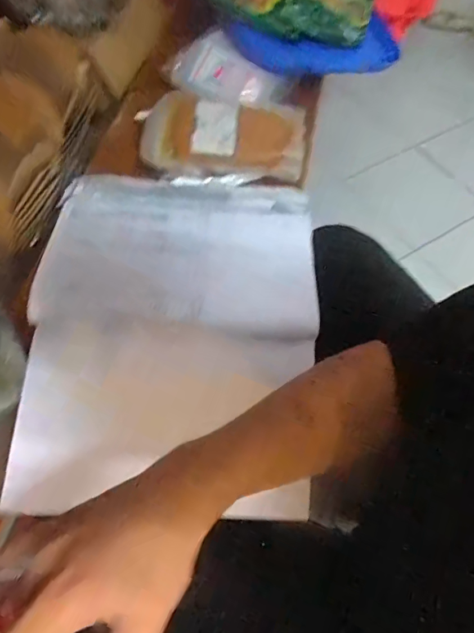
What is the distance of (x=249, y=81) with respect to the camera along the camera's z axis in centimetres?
63.8

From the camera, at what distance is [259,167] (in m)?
0.583

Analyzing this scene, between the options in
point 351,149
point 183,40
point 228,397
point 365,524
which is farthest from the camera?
point 351,149

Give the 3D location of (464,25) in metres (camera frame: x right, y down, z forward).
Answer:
(0.871, -1.115, 1.701)

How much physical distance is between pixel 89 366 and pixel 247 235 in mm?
236

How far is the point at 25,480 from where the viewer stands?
407mm

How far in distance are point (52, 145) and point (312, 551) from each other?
502 millimetres

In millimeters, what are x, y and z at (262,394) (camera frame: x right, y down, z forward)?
(26, 81, 451)

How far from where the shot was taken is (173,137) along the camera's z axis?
606mm

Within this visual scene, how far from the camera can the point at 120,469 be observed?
437 millimetres

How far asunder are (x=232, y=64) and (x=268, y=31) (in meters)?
0.144

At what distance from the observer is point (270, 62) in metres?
0.796

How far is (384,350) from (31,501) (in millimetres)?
347

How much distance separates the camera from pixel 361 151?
1.650 meters

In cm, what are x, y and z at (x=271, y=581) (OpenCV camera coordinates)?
(3.4, 26.8, 43.8)

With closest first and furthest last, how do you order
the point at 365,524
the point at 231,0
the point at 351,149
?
the point at 365,524 < the point at 231,0 < the point at 351,149

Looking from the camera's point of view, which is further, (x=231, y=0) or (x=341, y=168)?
(x=341, y=168)

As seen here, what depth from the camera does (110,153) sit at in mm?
724

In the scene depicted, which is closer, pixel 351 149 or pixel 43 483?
pixel 43 483

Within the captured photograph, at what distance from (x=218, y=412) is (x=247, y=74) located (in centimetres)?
49.6

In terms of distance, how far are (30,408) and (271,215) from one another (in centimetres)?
34.8

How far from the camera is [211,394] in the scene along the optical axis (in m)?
0.460

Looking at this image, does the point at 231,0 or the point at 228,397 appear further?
the point at 231,0
